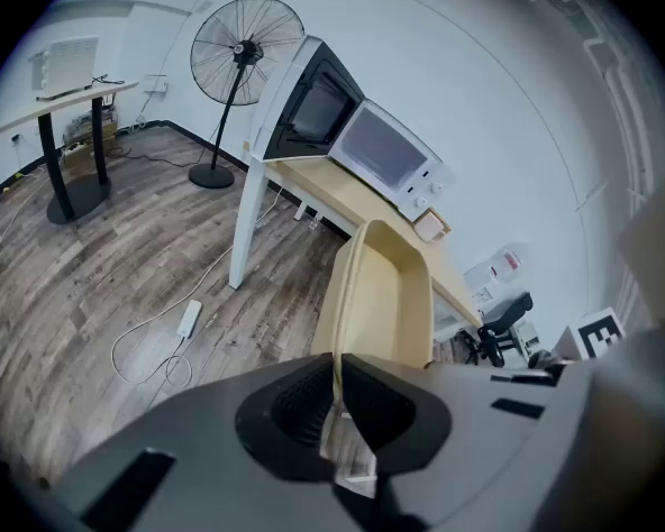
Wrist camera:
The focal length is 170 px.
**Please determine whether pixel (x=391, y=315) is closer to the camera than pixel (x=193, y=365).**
Yes.

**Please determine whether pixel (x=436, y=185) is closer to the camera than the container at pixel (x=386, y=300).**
No.

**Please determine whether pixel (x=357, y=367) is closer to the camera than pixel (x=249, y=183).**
Yes.

